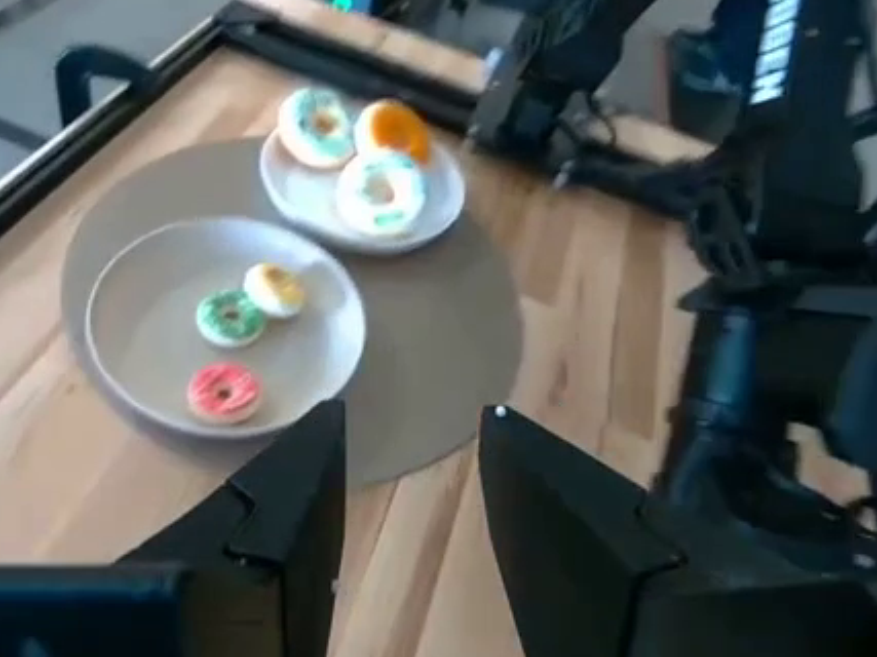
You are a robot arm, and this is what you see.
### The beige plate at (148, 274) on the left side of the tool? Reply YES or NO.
YES

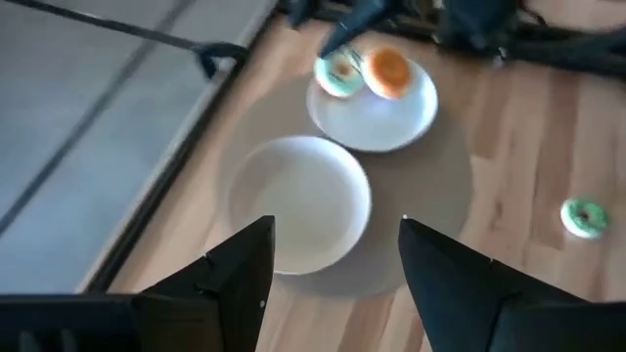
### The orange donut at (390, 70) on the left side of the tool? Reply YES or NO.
NO

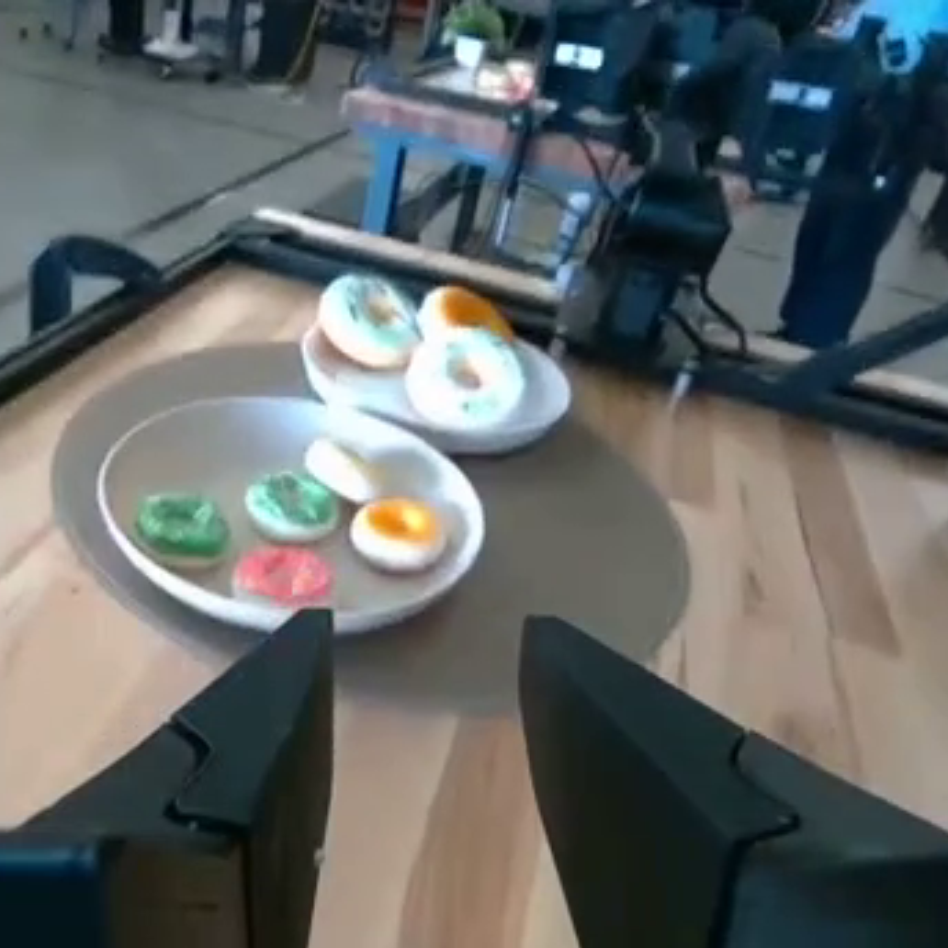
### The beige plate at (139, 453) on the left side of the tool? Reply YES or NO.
YES

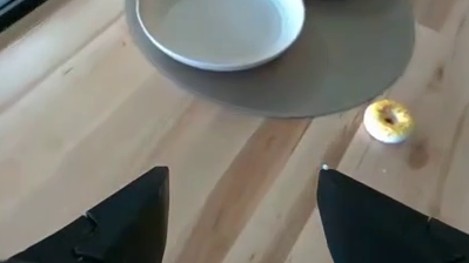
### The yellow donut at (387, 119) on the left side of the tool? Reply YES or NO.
NO

